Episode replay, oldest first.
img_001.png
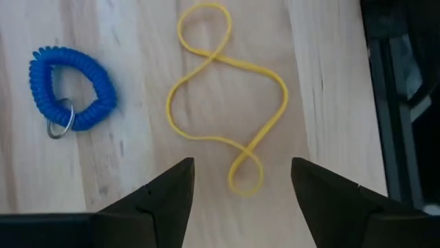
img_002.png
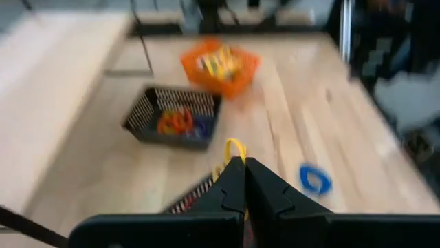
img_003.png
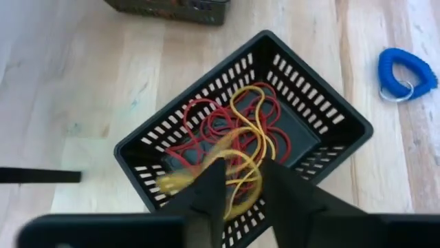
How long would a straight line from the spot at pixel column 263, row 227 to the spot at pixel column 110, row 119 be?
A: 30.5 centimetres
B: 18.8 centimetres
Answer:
B
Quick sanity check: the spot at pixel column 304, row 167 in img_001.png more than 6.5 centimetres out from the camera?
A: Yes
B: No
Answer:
A
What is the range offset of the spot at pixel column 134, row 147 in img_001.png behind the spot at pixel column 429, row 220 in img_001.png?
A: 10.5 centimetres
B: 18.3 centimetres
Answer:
A
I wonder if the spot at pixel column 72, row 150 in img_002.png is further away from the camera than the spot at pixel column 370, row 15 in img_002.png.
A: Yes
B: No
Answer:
B
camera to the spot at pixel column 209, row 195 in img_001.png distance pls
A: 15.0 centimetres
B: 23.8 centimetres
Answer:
A
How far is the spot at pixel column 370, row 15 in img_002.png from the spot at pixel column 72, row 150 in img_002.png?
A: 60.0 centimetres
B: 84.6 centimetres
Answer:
B
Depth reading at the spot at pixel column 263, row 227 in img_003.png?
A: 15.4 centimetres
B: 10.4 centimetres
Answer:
A
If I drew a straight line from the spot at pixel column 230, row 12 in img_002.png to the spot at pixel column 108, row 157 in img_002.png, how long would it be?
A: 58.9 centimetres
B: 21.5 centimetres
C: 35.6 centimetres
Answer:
A
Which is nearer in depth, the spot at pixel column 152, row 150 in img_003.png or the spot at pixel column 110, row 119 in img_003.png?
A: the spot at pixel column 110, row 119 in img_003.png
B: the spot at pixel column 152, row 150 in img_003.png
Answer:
B
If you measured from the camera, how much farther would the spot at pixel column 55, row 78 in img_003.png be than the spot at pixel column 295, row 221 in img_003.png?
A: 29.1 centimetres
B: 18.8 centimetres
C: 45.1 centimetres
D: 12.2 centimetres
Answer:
B
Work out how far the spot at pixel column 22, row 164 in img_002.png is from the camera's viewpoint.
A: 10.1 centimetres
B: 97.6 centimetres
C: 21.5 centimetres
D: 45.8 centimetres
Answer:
C
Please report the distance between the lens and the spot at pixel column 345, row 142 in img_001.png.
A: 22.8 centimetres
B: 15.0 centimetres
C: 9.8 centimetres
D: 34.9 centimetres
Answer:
B
